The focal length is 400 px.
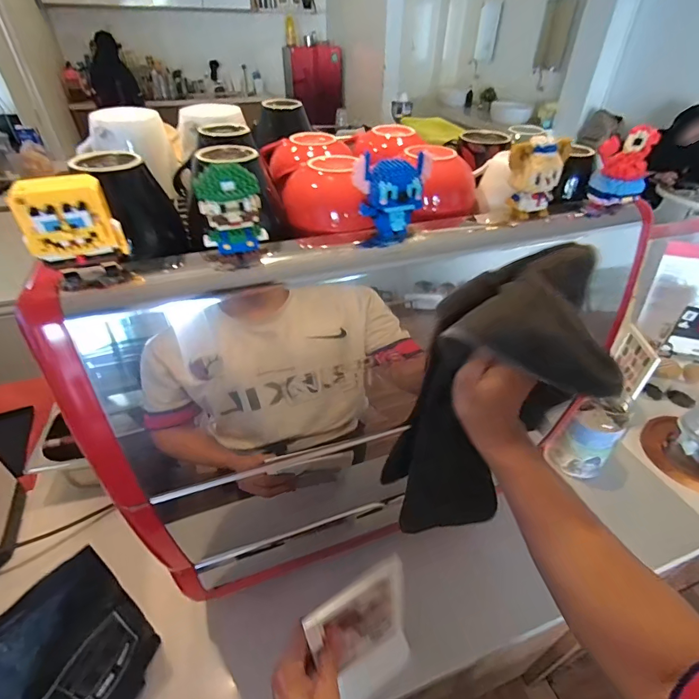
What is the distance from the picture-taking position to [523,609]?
56.8 cm

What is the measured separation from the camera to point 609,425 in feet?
2.232

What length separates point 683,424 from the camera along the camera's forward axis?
0.775 metres

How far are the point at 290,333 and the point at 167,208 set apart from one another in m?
0.365

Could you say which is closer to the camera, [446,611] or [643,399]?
[446,611]

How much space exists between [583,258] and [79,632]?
61.7 centimetres

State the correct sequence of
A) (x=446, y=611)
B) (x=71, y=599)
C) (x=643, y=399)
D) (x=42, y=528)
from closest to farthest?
(x=71, y=599)
(x=446, y=611)
(x=42, y=528)
(x=643, y=399)

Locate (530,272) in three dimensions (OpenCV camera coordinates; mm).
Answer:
(153, -65, 338)

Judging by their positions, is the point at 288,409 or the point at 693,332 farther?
the point at 693,332

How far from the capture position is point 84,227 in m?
0.236

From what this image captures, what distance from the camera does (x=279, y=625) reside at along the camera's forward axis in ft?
1.884

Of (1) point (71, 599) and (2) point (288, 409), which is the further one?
(2) point (288, 409)

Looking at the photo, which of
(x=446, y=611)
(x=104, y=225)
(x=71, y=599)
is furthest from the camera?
(x=446, y=611)

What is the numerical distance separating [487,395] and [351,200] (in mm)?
205

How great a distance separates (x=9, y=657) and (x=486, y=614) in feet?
1.862

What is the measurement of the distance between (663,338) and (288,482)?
104.9 centimetres

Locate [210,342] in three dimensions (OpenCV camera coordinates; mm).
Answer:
(-217, -11, 625)

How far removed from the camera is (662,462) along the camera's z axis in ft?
2.679

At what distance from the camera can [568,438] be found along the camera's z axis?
2.355ft

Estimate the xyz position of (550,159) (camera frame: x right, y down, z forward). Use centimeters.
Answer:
(16.2, -15.2, 32.2)

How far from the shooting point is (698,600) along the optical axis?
1435mm

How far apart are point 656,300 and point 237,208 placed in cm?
119.0

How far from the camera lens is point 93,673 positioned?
1.441ft
